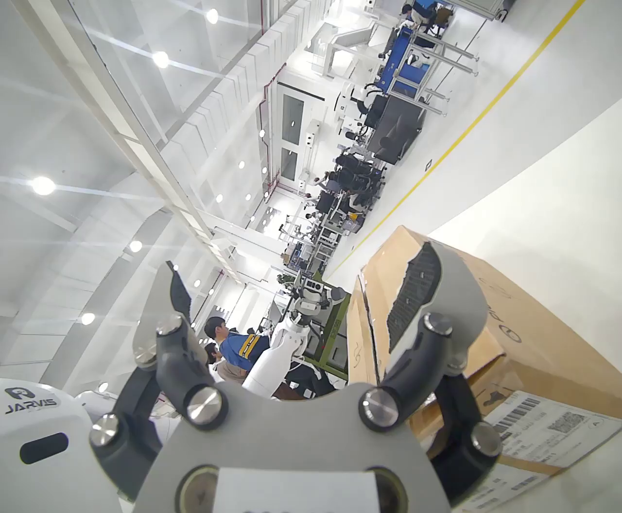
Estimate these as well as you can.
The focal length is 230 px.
**closer one? the spot at pixel (472, 409) / the spot at pixel (172, 270)**
the spot at pixel (472, 409)

**How far away from the viewer does the spot at pixel (172, 24) sit?**
about 3.04 m

**Judging from the image, how far is the spot at pixel (172, 24) from the spot at pixel (219, 42)?**
about 0.99 m

**Which has more distance from the camera: the spot at pixel (219, 42) or the spot at pixel (476, 101)?**
the spot at pixel (219, 42)

**Does the spot at pixel (282, 368) appear deeper in the image than the spot at pixel (515, 28)? Answer yes or no.**
no

**How far are the spot at pixel (282, 368) and the spot at pixel (172, 270) from each other?**
about 0.60 m

